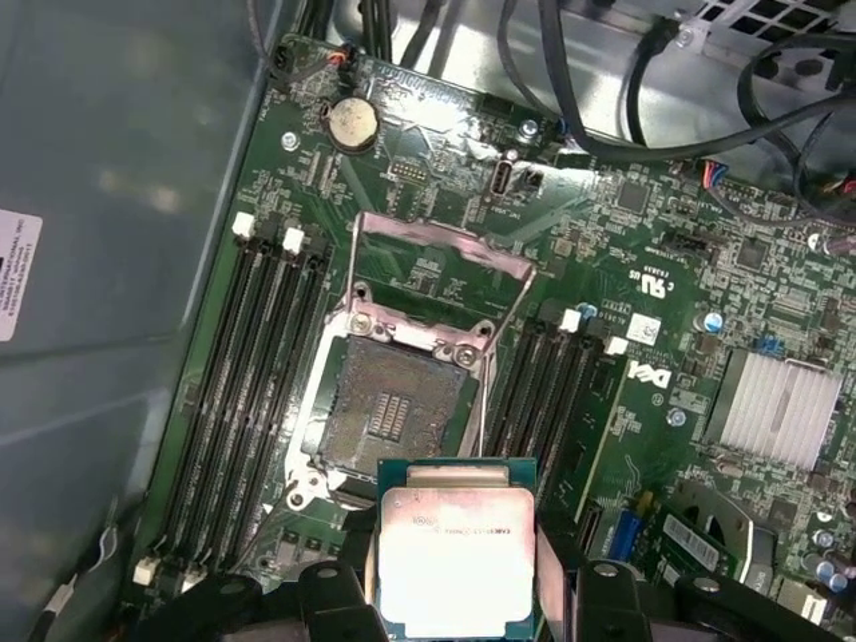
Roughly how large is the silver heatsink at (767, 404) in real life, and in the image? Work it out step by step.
True size: about 4.7 cm
Edges: (720, 391), (829, 423)
Size in the image = sqrt((829 - 720)^2 + (423 - 391)^2) = 114 px
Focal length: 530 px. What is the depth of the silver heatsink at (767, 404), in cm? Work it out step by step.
Depth = focal length * true size / size in the image = 530 * 4.7 / 114 = 21.9 cm
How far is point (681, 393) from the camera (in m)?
0.23
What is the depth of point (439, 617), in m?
0.14
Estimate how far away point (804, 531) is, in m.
0.24
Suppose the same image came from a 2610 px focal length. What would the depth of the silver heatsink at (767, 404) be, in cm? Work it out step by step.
Depth = focal length * true size / size in the image = 2610 * 4.7 / 114 = 107.6 cm
